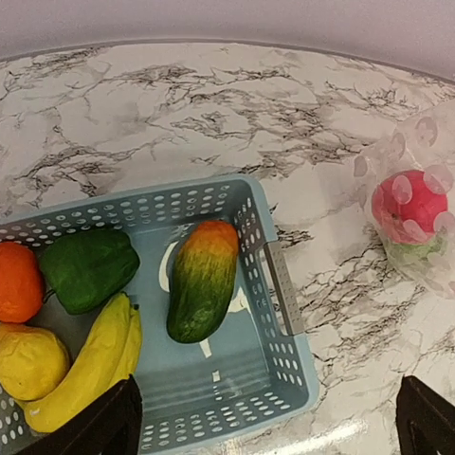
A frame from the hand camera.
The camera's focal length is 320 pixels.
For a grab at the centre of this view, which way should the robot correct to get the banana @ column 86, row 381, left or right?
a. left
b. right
a
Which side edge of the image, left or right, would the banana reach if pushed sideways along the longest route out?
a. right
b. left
a
